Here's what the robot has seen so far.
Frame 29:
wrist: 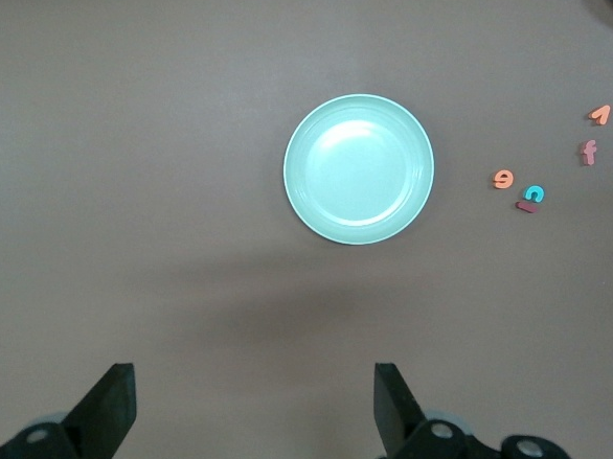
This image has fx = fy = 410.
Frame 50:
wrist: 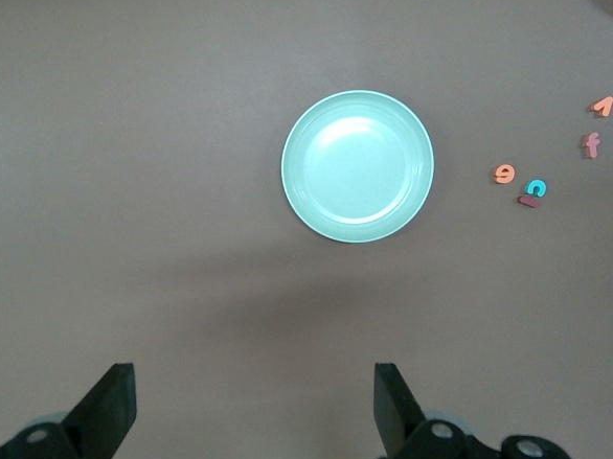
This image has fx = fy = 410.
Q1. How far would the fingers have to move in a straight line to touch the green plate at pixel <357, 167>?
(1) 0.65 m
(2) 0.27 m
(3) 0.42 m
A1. 3

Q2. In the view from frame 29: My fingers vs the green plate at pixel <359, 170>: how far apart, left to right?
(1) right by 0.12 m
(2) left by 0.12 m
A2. 1

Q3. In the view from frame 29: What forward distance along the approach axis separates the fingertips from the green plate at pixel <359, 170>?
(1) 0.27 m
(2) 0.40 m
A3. 2

